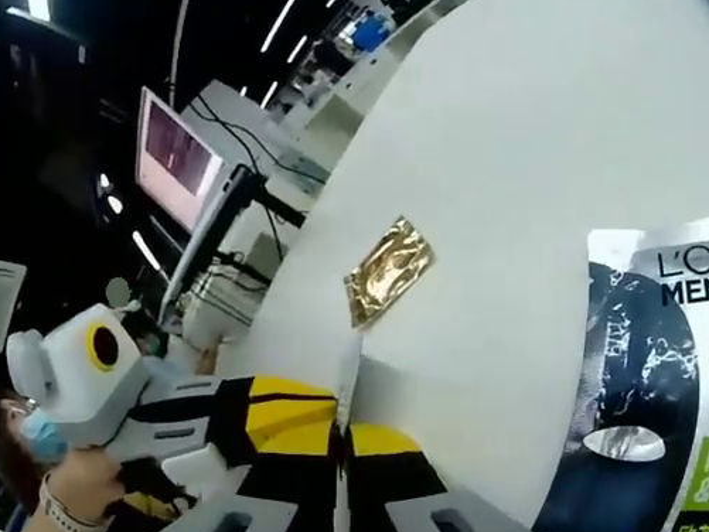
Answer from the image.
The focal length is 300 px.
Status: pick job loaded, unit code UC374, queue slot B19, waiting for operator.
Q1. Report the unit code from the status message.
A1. UC374

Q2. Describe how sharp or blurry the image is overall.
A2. somewhat soft and blurry

Q3. Looking at this photo, is the point at (x=170, y=471) or the point at (x=177, y=159) farther from where the picture was taken?
A3. The point at (x=177, y=159), it's more distant.

Q4. Roughly how far is the point at (x=177, y=159) from the point at (x=521, y=310) in the actual scene? Roughly is fine.
A4. I get 60 cm.

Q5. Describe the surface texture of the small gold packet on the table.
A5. shiny and crinkled

Q6. Tell me the distance from the viewpoint to the point at (x=466, y=406). Roughly is fine.
A6. Roughly 9 cm from the viewpoint.

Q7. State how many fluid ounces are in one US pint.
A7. One US pint contains 16 US fluid ounces.

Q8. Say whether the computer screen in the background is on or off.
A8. on

